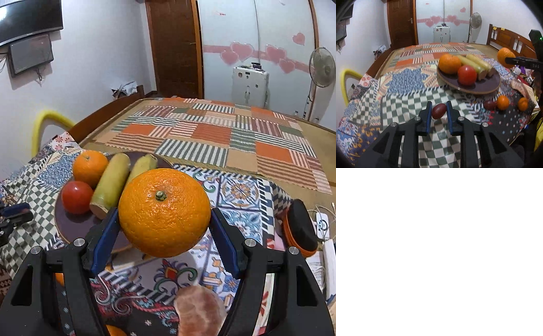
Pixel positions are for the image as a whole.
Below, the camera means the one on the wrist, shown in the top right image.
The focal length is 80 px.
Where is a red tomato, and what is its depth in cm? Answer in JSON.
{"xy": [467, 75], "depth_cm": 16.3}
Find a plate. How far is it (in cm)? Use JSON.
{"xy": [479, 87], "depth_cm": 17.9}
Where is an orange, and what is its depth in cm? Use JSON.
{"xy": [449, 63], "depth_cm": 19.3}
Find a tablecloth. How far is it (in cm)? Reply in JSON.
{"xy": [408, 103], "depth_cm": 16.4}
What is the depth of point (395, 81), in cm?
22.4
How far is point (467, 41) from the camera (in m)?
2.007
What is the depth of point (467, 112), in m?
0.144
